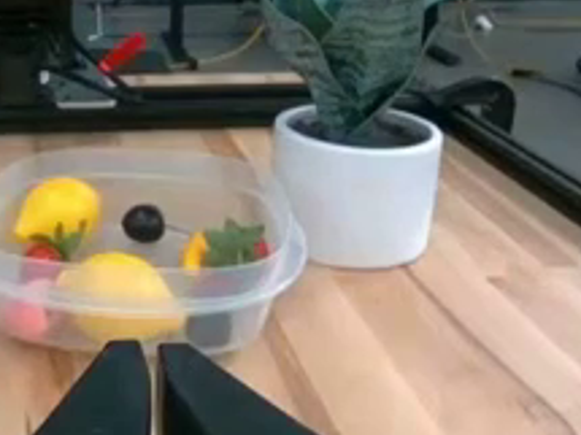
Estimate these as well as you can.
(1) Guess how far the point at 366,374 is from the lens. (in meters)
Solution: 0.424 meters.
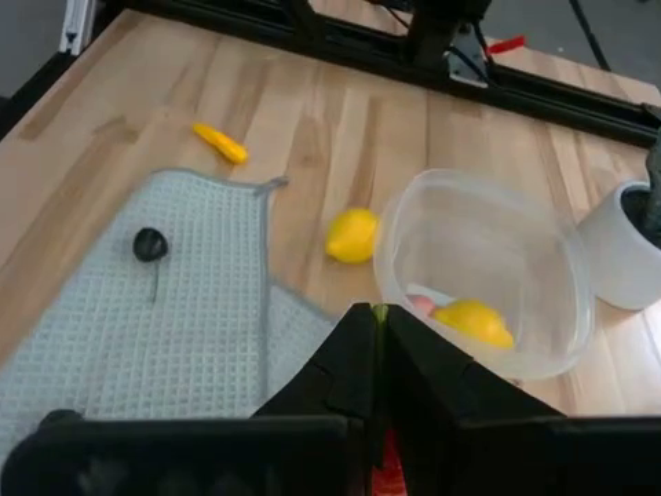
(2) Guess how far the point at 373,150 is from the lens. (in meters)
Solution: 0.460 meters.
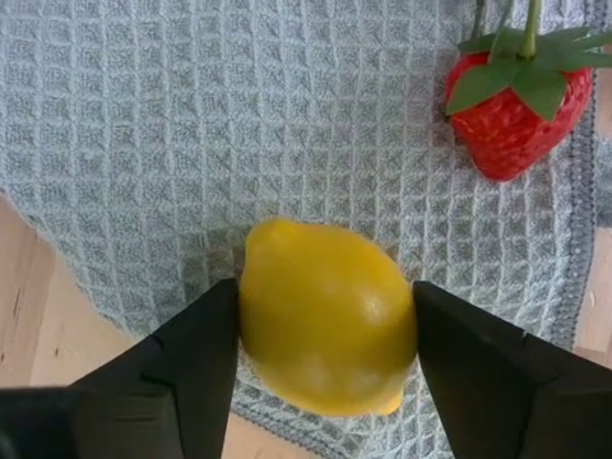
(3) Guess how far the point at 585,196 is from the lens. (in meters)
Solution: 0.117 meters.
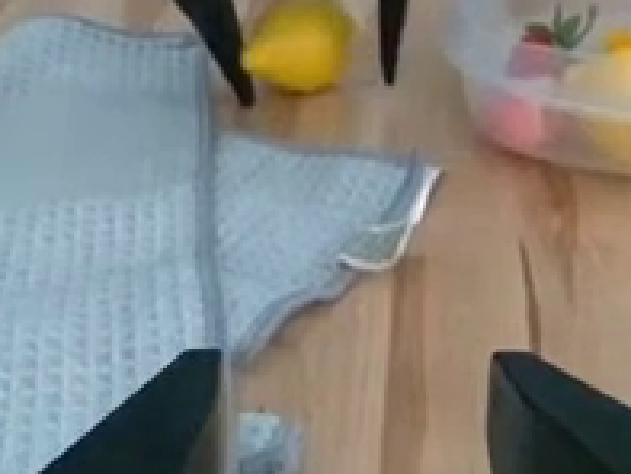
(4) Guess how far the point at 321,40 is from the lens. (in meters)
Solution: 0.446 meters.
